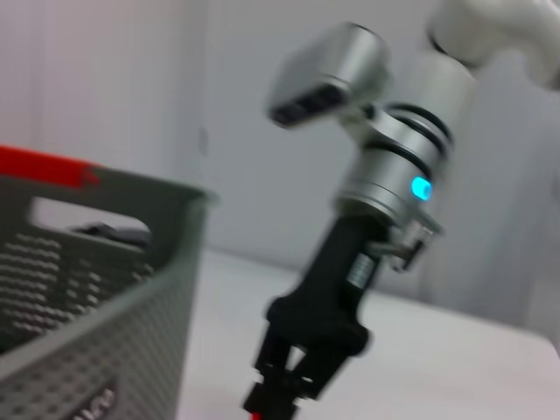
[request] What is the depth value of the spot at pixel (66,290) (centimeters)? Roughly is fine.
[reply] approximately 47 centimeters
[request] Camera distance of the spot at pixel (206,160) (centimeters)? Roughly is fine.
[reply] approximately 92 centimeters
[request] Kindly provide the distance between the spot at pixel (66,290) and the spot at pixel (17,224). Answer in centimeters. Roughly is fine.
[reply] approximately 7 centimeters
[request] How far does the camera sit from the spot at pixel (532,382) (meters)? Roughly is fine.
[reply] approximately 0.64 meters
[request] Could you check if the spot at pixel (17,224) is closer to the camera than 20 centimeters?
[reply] no
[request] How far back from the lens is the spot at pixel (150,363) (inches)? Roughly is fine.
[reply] approximately 13 inches
